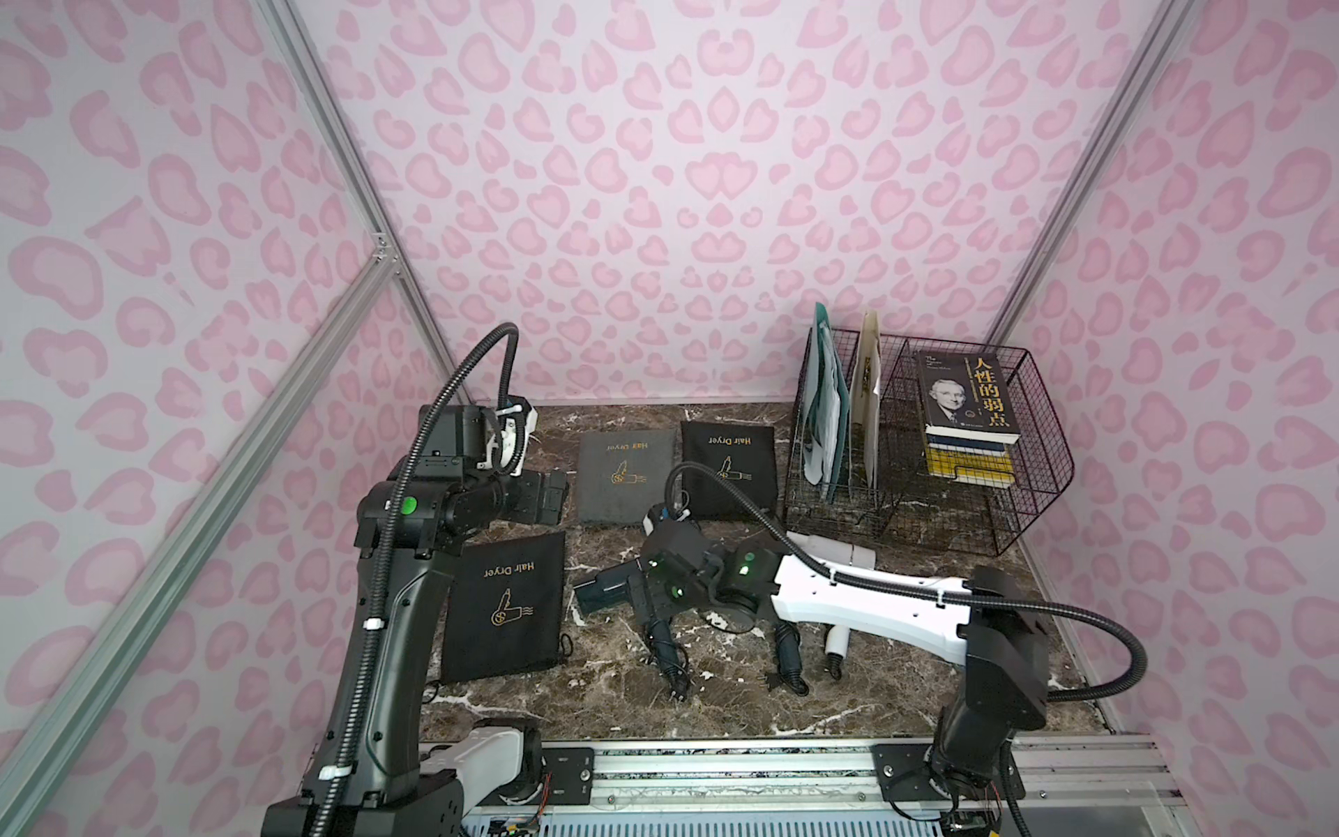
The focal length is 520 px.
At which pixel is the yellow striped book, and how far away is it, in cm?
(943, 453), 99.0 cm
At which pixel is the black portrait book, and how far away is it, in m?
(966, 395), 0.932 m
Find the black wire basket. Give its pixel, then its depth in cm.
(978, 423), 88.3 cm
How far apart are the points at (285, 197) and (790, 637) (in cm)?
99.5
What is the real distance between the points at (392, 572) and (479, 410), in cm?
17.8
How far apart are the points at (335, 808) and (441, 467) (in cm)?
26.6
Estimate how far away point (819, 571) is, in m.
0.530
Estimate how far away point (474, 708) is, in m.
0.818
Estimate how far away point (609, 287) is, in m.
1.047
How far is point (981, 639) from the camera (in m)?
0.434
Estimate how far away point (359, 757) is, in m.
0.370
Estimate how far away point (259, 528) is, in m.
0.687
